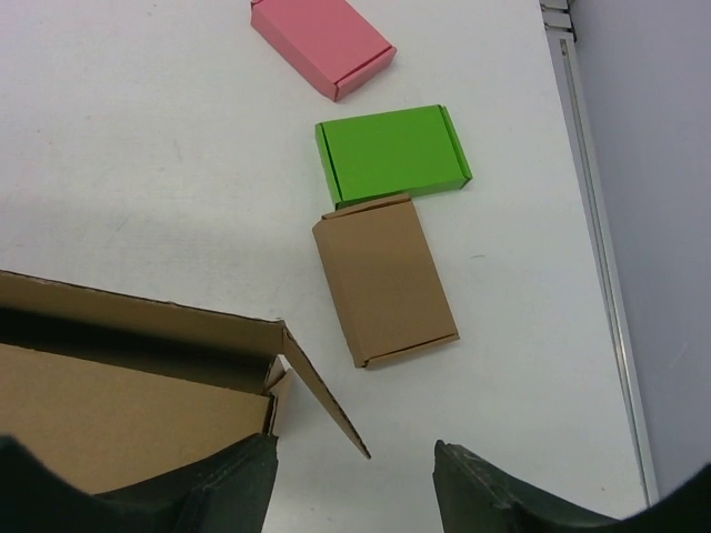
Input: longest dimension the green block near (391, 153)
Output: 5.0 inches
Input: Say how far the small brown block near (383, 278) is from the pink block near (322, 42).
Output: 9.1 inches
